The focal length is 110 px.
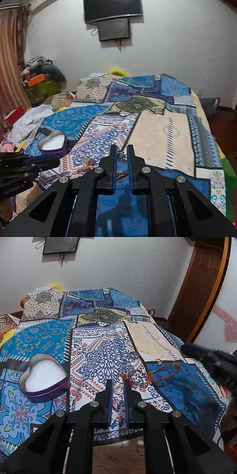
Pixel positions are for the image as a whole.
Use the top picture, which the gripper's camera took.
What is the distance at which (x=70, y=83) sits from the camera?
168.5cm

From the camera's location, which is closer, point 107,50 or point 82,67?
point 107,50

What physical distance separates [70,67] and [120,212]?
6.042 ft

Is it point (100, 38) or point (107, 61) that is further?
point (107, 61)

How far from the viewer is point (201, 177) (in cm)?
16.0

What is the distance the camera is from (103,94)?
672 millimetres

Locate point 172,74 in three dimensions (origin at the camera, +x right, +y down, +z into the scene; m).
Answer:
(0.729, -0.598, 1.306)

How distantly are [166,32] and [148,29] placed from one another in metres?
0.229

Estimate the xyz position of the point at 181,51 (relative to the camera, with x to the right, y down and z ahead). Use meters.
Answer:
(0.798, -0.858, 1.096)

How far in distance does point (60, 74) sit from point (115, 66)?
2.812ft

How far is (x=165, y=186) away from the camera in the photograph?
2.37 inches

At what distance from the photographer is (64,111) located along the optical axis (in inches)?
17.76

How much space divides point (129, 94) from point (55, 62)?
158.4cm

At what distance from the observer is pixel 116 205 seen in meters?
0.122

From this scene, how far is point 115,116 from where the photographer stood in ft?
1.284

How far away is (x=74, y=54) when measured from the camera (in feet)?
4.545

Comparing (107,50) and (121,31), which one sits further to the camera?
(107,50)

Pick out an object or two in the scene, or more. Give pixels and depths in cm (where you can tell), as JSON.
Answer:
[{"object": "patchwork bedspread", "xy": [160, 131], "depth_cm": 29.7}, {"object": "small dark jewelled ring", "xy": [120, 155]}]
